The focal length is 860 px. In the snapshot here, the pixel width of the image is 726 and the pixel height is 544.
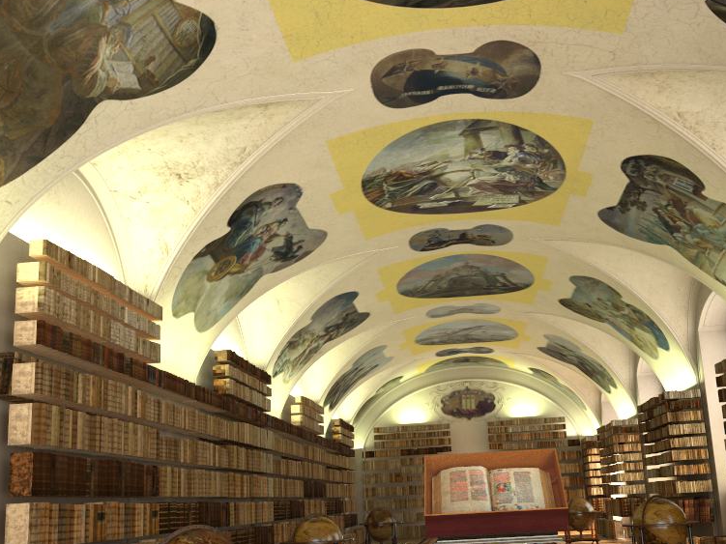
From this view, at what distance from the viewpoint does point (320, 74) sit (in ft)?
38.8

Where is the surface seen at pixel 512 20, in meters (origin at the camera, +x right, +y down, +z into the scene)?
(1.91, -3.20, 10.99)

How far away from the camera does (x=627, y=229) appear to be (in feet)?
56.3

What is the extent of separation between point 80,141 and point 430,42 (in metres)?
4.63

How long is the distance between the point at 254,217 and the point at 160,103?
14.8ft

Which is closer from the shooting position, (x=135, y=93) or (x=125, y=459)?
(x=135, y=93)

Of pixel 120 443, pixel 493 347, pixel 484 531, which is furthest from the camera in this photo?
pixel 493 347

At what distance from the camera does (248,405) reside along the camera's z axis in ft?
64.9

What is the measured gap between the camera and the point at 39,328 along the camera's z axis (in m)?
10.00

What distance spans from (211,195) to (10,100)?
4846 millimetres

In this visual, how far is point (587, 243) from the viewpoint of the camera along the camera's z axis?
19.3 meters

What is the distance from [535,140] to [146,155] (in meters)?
6.31

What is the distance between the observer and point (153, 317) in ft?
44.8

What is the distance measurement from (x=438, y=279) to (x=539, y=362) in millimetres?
13230

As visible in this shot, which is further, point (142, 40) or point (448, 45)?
point (448, 45)

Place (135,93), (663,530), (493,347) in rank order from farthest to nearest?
(493,347) > (663,530) > (135,93)

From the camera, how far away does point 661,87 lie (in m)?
12.0

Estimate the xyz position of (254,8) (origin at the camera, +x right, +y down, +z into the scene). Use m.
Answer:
(-1.23, -3.00, 10.00)

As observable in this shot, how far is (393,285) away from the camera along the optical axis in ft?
75.9

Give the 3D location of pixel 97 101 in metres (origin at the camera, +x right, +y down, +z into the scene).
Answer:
(-3.01, -1.92, 10.00)

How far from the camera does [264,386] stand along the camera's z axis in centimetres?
2068

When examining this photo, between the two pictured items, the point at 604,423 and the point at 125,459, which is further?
the point at 604,423

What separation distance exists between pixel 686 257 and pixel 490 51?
7273 mm
